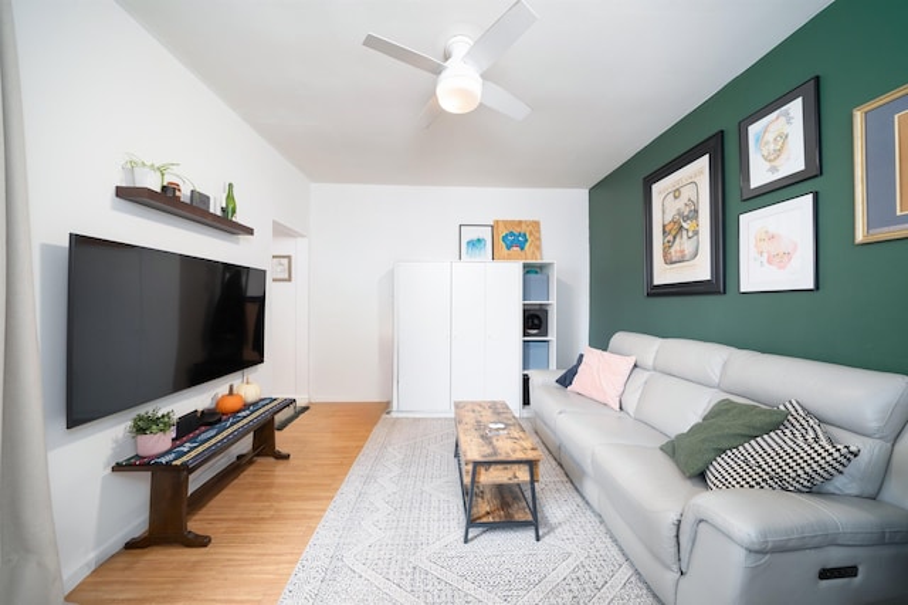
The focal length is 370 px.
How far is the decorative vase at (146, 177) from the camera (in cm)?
181.3
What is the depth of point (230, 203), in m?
2.57
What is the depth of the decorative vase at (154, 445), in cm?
182.5
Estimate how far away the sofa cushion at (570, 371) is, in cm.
330.5
